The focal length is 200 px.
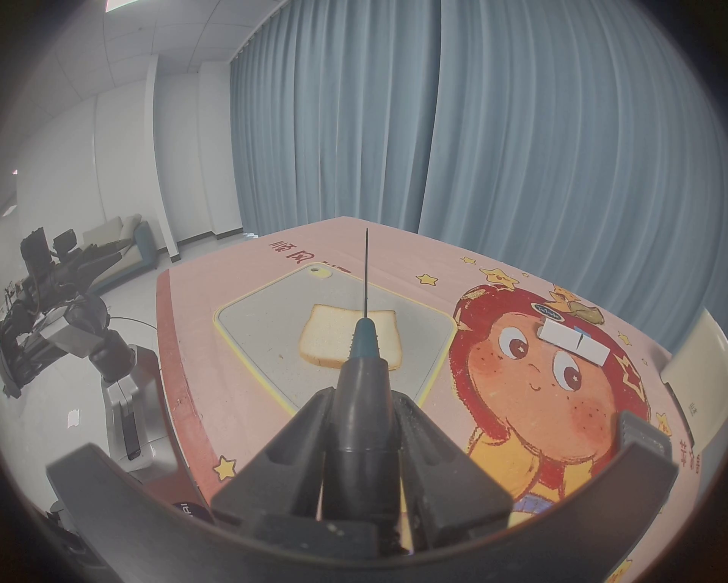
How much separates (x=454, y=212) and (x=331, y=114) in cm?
106.7

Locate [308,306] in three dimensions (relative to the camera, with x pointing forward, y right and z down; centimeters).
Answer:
(24.3, -6.9, 2.0)

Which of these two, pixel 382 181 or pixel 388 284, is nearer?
pixel 388 284

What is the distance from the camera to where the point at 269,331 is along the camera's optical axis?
0.20 m

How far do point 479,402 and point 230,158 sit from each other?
3.63 m

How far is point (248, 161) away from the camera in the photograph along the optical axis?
198.2cm

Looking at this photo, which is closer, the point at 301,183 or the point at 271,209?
the point at 301,183

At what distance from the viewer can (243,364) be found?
16.7 centimetres

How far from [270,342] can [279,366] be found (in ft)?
0.11

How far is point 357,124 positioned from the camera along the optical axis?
38.31 inches

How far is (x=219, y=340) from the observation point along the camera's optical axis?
18.7cm

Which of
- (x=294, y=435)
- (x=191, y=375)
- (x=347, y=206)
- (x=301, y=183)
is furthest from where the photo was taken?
(x=301, y=183)

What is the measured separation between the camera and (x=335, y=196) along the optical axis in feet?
4.40

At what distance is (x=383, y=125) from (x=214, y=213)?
9.732 ft

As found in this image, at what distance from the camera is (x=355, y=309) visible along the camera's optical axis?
0.24 m

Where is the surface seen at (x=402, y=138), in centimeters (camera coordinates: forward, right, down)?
(84.5, 20.0, -78.5)

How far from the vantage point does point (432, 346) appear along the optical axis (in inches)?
7.73

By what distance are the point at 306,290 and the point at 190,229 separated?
12.018 ft

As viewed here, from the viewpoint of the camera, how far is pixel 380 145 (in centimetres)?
95.0

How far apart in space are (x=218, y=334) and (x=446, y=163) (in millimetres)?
1032

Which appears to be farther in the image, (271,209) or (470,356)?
(271,209)

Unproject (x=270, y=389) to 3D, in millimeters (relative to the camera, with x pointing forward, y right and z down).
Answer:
(148, -80, 84)

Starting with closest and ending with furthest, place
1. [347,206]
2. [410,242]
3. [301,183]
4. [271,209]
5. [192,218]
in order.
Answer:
[410,242] → [347,206] → [301,183] → [271,209] → [192,218]
